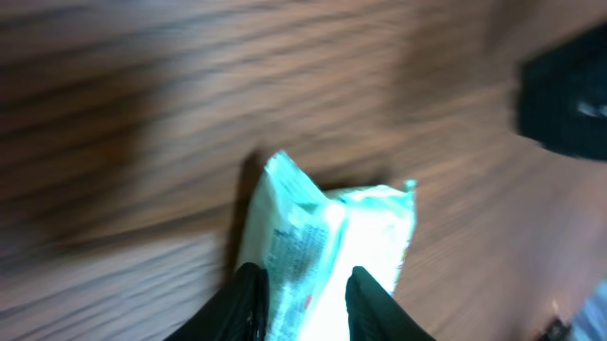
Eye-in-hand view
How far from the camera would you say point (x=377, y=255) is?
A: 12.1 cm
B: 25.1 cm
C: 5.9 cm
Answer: A
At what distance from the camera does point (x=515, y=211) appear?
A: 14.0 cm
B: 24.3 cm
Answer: B
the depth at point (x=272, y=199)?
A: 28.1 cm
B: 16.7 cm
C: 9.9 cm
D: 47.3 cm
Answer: C
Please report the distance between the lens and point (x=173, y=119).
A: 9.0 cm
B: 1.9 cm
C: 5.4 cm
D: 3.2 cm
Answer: A
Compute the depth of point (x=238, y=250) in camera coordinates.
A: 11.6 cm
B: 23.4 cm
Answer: A
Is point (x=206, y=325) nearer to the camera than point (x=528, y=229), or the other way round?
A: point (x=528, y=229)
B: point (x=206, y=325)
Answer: B
